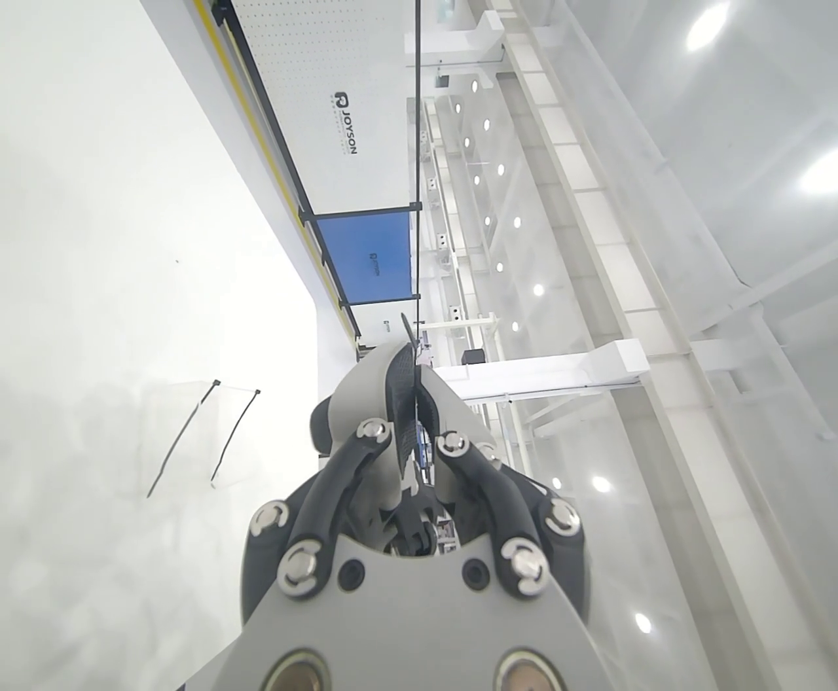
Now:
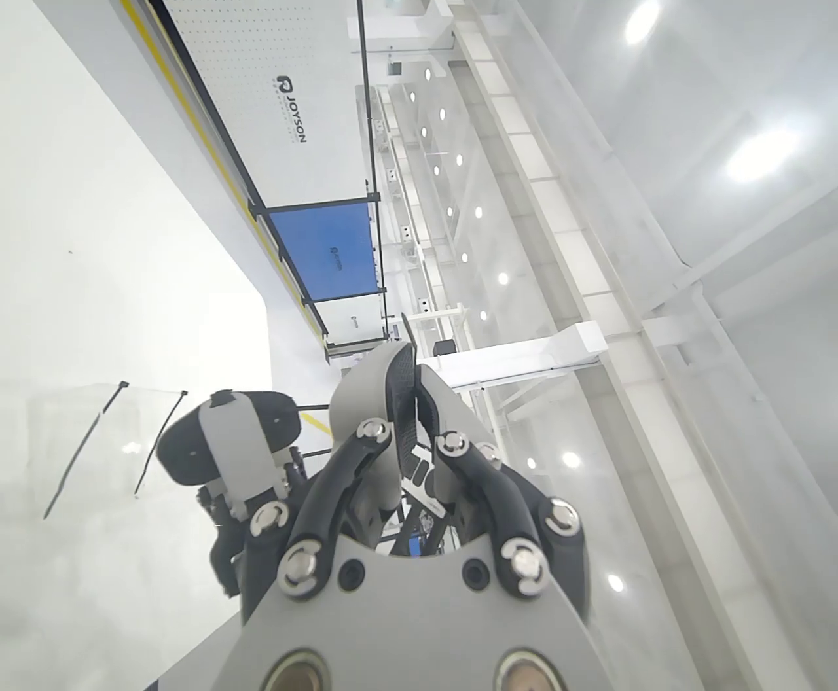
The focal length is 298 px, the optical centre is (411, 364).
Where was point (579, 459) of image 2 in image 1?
[609, 483]
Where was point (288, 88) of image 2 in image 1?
[344, 103]
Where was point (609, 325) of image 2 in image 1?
[652, 344]
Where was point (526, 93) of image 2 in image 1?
[575, 104]
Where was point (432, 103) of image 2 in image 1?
[477, 113]
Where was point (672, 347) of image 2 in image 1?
[723, 372]
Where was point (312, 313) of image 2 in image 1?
[347, 316]
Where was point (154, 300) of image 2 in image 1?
[236, 305]
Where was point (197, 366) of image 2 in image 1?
[264, 366]
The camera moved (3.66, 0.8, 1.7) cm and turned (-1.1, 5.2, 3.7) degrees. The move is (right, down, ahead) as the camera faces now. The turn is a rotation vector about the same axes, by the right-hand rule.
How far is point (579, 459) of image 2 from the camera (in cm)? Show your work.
Match in image 1: (609, 483)
Lens distortion: small
With the camera's turn undone = (609, 483) rotated by (1.1, -5.2, -3.7) degrees = (577, 459)
Shift in x = 577 − 579 = -2 px, too small to triangulate
Estimated depth ≈ 353.5 cm
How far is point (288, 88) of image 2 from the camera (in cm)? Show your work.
Match in image 1: (344, 103)
Lens distortion: small
With the camera's turn undone = (344, 103) rotated by (1.1, -5.2, -3.7) degrees = (296, 91)
Shift in x = 296 − 288 = 8 px, too small to triangulate
Estimated depth ≈ 163.2 cm
